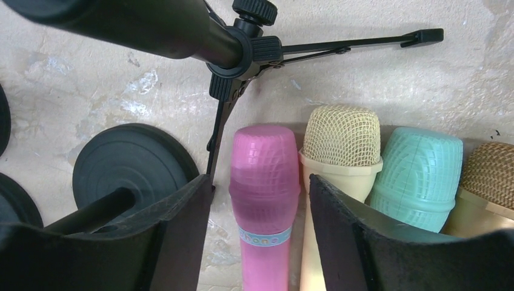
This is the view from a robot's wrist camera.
Which way, and how far, should the hand shift sideways to be centered on the cream microphone located at 340,145? Round it. Write numbers in words.
five centimetres right

Could you estimate how far the tripod stand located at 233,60 is from the fingertips of the gripper? Round it. Write numbers in words.
seven centimetres

How far must the end effector move forward until its tips are level with the cream microphone located at 340,145? Round it. Write numbers in words.
two centimetres

How deep is the pink microphone located at 264,151 relative to the fingertips, in the gripper's pointing direction? Round it. Write numbers in words.
two centimetres

